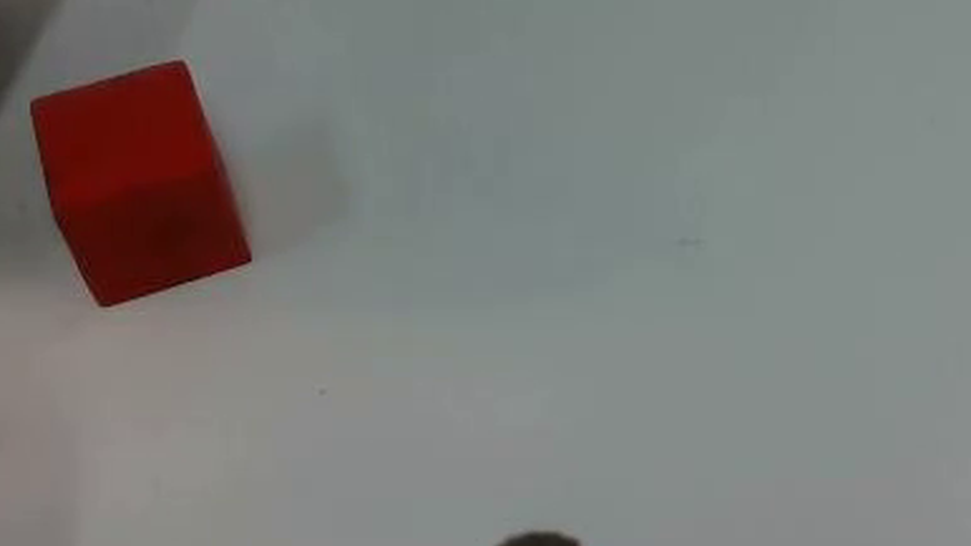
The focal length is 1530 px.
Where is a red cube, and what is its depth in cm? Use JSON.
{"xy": [142, 184], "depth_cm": 45.5}
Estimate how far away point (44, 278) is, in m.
0.49
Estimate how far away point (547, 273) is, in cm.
49.0
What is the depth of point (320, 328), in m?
0.48
